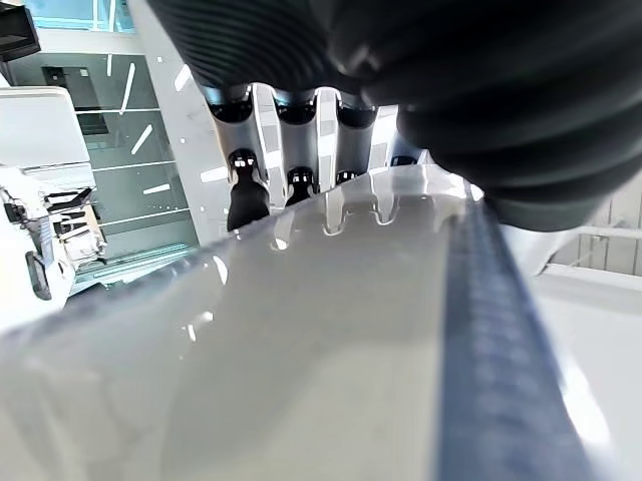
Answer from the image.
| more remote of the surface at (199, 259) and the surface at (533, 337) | The surface at (199, 259). |
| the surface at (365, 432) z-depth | 65 mm. |
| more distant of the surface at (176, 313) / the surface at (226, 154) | The surface at (226, 154). |
